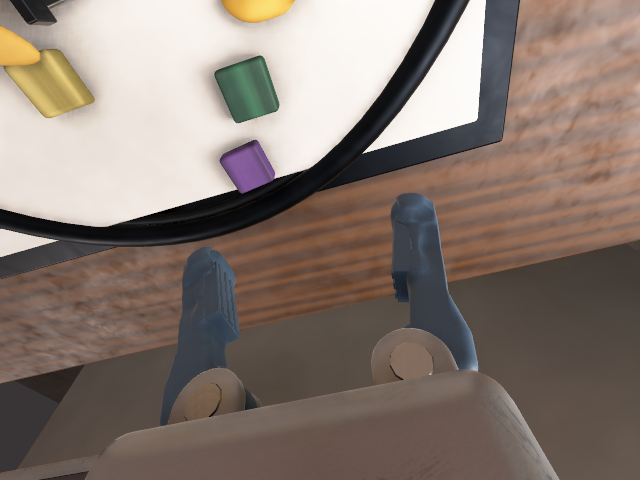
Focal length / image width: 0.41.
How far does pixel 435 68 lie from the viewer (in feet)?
1.11

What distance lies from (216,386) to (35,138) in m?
0.48

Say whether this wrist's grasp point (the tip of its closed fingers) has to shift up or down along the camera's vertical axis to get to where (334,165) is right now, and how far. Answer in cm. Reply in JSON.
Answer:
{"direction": "up", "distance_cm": 10.4}

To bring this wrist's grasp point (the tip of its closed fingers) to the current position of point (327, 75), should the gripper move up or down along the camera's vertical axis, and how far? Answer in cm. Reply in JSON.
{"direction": "up", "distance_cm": 19.8}

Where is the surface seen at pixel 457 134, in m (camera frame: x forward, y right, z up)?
(0.407, 0.201, 0.155)

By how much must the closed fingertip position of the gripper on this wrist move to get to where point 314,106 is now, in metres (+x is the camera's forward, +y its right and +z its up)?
(0.232, -0.001, 0.170)

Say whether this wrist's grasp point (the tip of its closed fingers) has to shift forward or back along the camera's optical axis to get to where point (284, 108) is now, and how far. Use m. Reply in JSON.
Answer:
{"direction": "forward", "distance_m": 0.232}

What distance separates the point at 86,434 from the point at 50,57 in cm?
185.1

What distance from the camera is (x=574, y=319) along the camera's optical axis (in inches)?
47.54

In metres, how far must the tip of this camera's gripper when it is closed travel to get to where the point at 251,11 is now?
0.28

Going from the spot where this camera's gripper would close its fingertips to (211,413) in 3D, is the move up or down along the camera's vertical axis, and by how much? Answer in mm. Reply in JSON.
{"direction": "down", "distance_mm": 40}

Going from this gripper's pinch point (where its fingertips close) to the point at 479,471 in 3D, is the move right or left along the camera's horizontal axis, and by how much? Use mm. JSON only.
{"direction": "right", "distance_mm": 25}

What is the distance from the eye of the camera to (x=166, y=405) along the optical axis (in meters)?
0.07

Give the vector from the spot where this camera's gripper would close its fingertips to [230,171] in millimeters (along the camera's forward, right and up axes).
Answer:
(250, -115, 92)

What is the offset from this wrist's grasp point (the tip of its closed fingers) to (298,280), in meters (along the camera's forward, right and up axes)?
(0.457, -0.039, -0.085)

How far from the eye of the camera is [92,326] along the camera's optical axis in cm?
62.9

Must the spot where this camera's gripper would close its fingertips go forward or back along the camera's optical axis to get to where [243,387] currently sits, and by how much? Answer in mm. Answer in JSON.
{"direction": "back", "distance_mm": 52}

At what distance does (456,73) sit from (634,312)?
4.934ft

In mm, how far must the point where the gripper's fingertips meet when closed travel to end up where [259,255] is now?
427

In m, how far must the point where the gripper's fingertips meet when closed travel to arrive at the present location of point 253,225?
0.34
